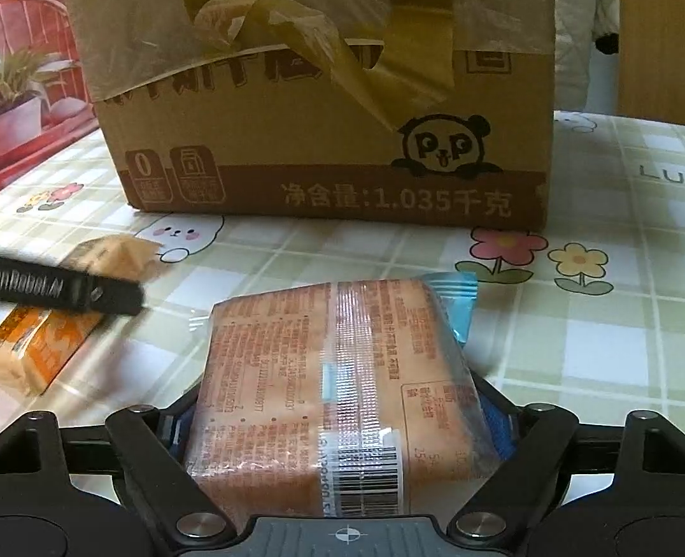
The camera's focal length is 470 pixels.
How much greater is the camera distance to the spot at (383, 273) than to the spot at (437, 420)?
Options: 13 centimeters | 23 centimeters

13 centimeters

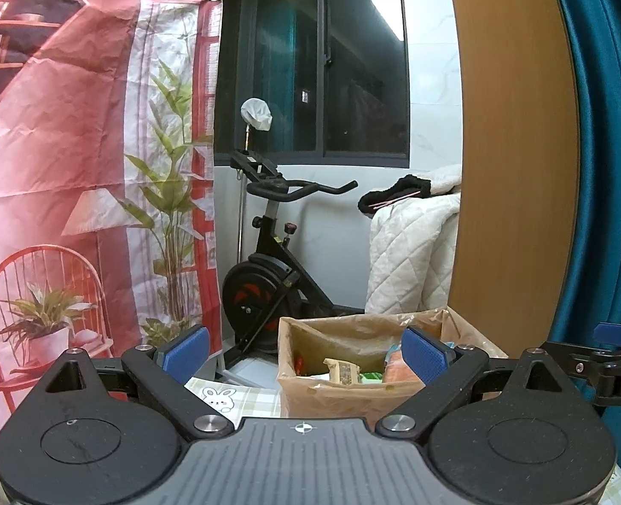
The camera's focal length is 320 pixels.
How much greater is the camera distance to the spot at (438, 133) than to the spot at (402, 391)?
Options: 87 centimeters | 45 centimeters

87 centimeters

